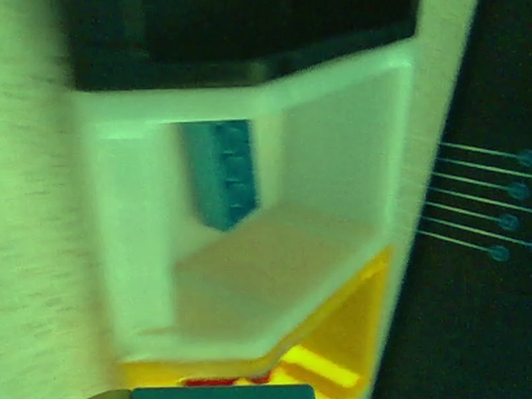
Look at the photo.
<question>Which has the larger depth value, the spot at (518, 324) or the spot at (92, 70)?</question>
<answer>The spot at (518, 324).</answer>
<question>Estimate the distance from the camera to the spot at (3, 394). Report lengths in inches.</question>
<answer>8.3 in.</answer>
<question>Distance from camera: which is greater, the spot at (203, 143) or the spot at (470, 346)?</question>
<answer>The spot at (470, 346).</answer>
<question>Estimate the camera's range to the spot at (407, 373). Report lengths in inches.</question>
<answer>26.3 in.</answer>
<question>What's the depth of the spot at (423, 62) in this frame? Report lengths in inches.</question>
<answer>20.2 in.</answer>
